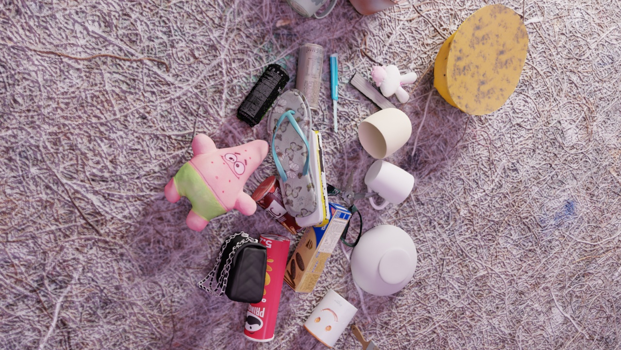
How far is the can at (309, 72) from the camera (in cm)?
95.8
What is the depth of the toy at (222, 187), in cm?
90.0
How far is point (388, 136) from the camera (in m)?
0.975
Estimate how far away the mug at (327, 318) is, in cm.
102.7
